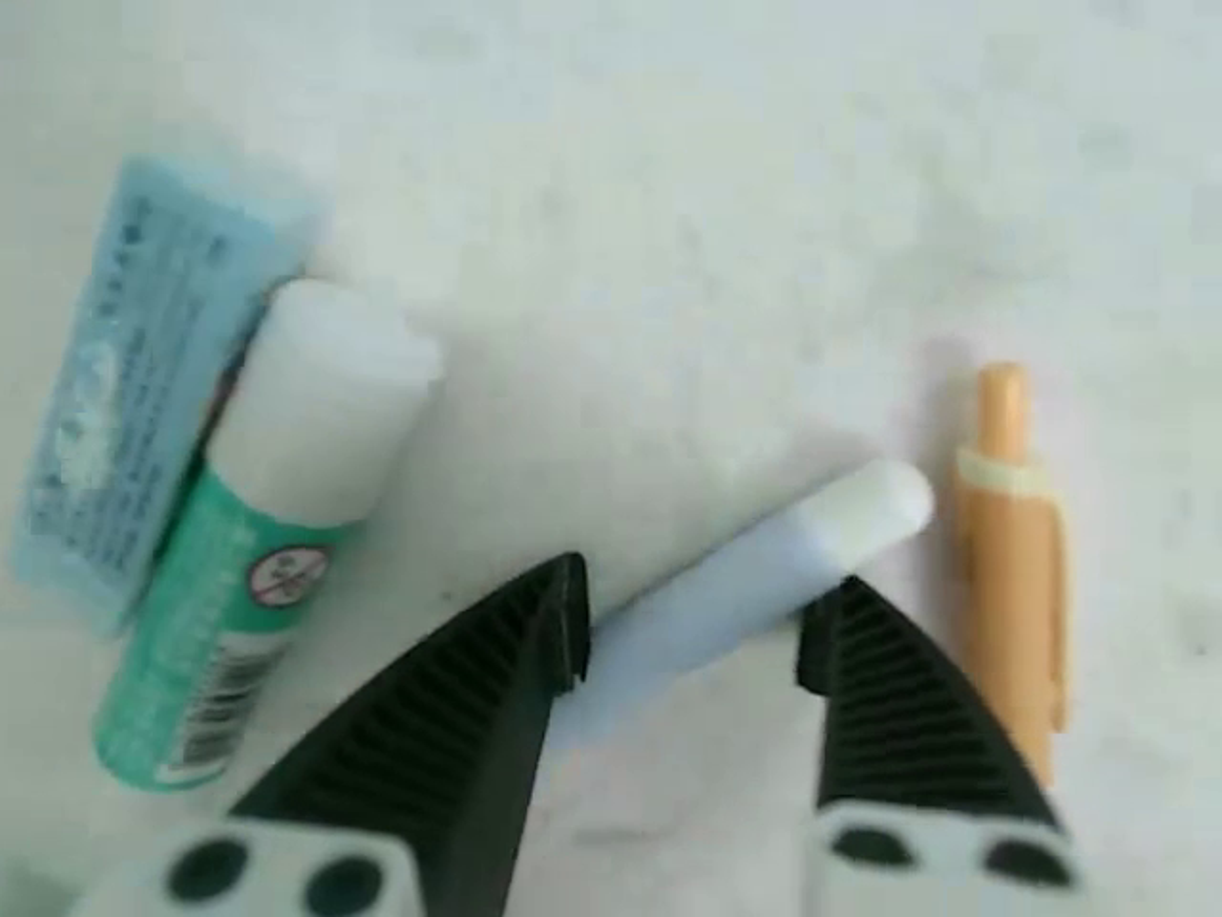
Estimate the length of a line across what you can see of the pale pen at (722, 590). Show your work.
Real size ≈ 1.3 cm
Edge pixels: (702, 557), (752, 637)
Size in the image = sqrt((752 - 702)^2 + (637 - 557)^2) = 94 px
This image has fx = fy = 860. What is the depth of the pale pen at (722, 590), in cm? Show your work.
Distance from the camera = focal length * real size / size in the image = 860 * 1.3 / 94 = 11.9 cm
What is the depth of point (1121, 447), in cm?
10.8
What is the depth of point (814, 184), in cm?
9.7
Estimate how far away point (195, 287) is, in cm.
8.6
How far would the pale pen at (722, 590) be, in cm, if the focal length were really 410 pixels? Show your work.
Distance from the camera = focal length * real size / size in the image = 410 * 1.3 / 94 = 5.7 cm
